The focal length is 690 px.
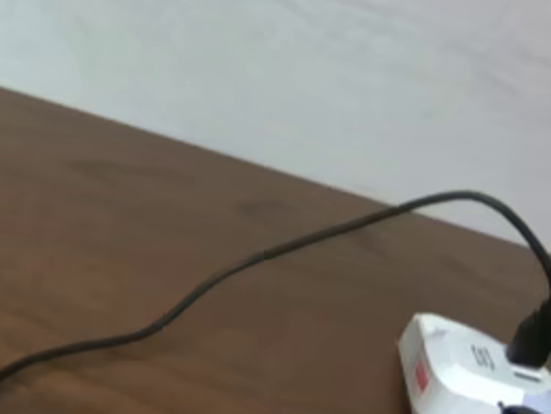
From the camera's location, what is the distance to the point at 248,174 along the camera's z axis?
610 millimetres

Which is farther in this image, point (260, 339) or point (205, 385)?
point (260, 339)

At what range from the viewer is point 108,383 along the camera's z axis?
13.26 inches

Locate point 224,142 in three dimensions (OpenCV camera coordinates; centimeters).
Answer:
(-4.8, -5.8, 62.6)

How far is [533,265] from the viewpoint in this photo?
2.074 feet

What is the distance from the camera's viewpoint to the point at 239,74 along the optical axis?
0.60m

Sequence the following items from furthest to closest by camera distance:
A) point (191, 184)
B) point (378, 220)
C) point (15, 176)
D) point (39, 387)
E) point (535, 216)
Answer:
1. point (535, 216)
2. point (378, 220)
3. point (191, 184)
4. point (15, 176)
5. point (39, 387)

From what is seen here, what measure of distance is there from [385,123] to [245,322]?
0.26 m

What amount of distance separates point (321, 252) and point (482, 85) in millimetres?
197

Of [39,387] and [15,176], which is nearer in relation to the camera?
[39,387]

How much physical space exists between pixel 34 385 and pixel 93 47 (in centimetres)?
35.9

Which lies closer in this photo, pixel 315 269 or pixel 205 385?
pixel 205 385

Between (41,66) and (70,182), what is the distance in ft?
0.53

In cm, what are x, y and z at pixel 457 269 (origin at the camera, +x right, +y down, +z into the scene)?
(13.7, 4.9, 57.8)

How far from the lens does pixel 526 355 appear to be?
36.5 centimetres

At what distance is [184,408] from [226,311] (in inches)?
3.68

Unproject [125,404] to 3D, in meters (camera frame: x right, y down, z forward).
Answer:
(-0.074, 0.098, 0.328)

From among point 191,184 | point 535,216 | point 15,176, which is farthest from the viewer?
point 535,216

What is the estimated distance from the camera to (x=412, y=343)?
420mm

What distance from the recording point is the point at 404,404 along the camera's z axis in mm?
407

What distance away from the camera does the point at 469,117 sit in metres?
0.61

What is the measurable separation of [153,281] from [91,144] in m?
0.19

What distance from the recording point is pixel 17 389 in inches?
12.21
